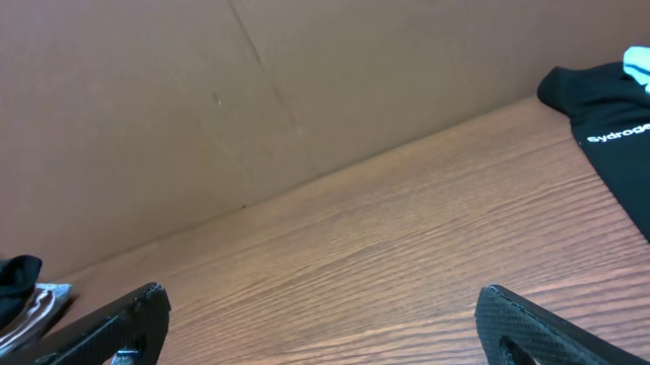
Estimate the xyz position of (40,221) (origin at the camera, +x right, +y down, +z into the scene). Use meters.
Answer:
(-0.641, 0.092, 0.742)

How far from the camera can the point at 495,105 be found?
1.879 feet

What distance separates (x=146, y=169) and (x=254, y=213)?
0.23 metres

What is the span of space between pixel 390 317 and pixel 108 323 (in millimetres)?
277

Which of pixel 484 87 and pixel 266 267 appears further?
pixel 484 87

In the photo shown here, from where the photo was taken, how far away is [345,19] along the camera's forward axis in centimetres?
50.5

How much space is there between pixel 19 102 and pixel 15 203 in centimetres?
26.3

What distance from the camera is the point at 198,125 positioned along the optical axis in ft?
1.98

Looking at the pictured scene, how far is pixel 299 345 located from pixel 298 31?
0.44 m

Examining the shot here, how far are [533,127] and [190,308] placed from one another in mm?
554

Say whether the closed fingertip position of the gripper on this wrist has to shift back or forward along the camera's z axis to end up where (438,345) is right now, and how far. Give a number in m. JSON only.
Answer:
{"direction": "forward", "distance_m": 0.168}

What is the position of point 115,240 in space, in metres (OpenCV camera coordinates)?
(-0.486, 0.141, 0.769)

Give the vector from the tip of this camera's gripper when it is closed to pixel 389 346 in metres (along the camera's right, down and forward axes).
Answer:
(0.058, 0.107, 0.186)

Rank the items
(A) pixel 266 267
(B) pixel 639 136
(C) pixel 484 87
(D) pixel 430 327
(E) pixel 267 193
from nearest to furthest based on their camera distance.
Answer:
(D) pixel 430 327 → (B) pixel 639 136 → (A) pixel 266 267 → (C) pixel 484 87 → (E) pixel 267 193

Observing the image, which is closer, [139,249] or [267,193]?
[267,193]

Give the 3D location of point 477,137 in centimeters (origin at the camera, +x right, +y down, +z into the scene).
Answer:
(24.5, -6.9, 51.7)

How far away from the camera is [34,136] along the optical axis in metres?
0.62

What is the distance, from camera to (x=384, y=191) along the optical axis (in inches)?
19.84

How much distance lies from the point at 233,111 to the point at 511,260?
0.48 m

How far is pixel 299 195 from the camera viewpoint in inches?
24.88

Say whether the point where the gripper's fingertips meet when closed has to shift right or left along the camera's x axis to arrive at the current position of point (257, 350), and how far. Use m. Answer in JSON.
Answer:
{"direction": "left", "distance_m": 0.067}

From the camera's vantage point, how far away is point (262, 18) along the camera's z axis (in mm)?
506

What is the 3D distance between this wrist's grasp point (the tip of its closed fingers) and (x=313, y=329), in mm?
265

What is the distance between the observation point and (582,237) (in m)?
0.29

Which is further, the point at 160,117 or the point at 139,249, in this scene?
the point at 139,249

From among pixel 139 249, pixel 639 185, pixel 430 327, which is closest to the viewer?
pixel 430 327

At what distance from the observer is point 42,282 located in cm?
85.8
